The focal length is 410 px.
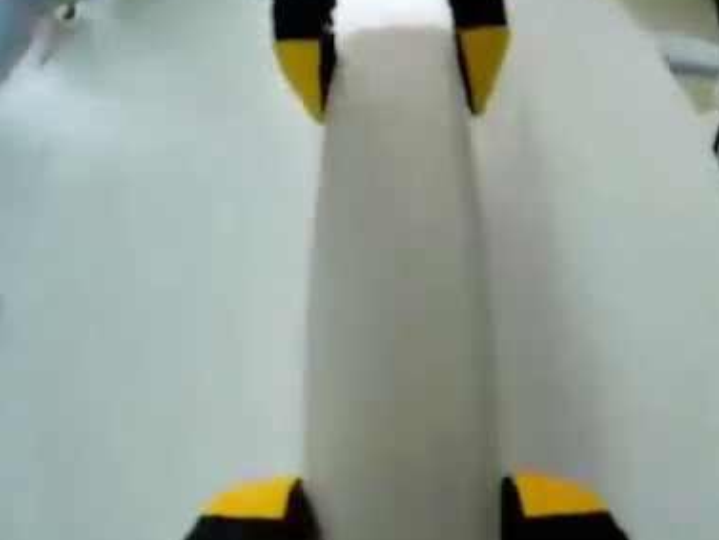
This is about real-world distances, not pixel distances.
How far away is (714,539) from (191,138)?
37.2 cm

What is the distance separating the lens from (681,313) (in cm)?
13.4

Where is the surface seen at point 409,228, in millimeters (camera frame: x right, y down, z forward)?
(14, -12, 112)

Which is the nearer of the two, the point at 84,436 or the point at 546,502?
the point at 546,502

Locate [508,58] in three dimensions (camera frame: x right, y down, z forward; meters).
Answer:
(0.087, -0.133, 0.210)

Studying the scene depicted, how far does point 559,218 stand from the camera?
16.5 centimetres

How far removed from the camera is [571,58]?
201mm

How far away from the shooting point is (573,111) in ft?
0.608

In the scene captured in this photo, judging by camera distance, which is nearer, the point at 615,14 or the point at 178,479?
the point at 178,479

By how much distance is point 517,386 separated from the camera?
14.3cm

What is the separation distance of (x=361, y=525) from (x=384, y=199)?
0.090m

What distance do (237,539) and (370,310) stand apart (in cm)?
6.7

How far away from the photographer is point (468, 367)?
9.7cm

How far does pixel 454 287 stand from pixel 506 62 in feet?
0.590

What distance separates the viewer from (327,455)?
95 mm

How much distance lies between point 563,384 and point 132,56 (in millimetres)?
488

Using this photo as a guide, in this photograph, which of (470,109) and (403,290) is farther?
(470,109)

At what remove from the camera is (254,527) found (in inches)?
2.99

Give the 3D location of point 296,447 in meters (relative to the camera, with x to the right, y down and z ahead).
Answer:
(-0.028, 0.074, 0.156)

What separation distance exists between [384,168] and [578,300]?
98mm

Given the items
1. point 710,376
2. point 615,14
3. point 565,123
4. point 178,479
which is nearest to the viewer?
point 710,376

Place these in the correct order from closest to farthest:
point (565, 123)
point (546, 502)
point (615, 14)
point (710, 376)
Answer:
point (546, 502)
point (710, 376)
point (565, 123)
point (615, 14)

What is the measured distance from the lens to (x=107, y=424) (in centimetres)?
18.4
